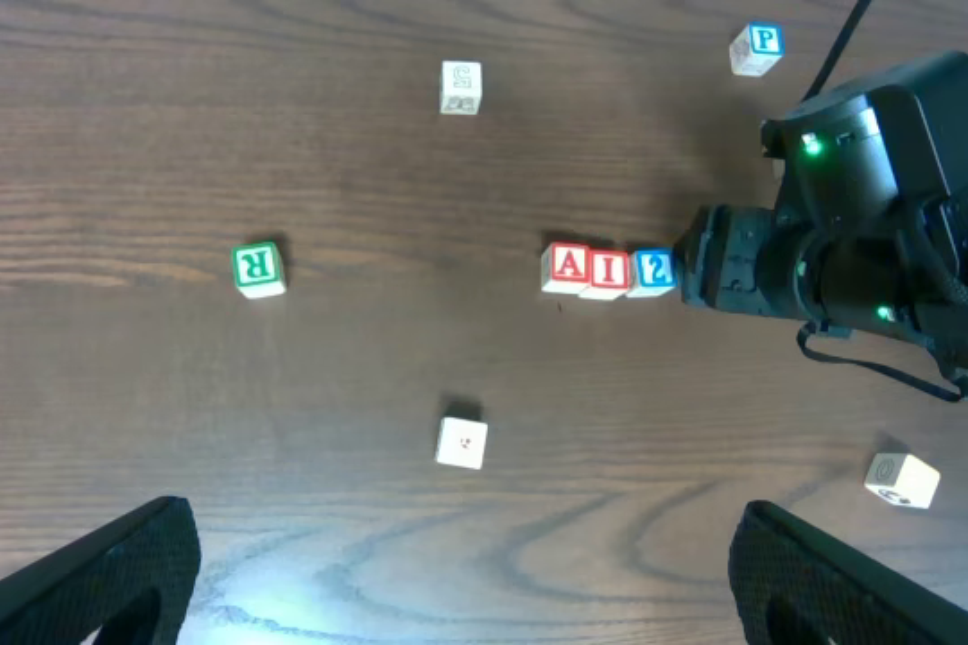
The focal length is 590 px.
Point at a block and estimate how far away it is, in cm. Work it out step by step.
Location: (904, 477)
Edges: (893, 504), (911, 455)
Span in the image = sqrt((911 - 893)^2 + (504 - 455)^2) = 52 px
Actual span: about 4.0 cm
Depth = focal length * actual span / span in the image = 590 * 4.0 / 52 = 45.4 cm
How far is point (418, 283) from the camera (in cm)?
44.6
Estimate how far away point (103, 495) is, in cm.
38.9
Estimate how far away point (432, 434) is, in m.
0.425
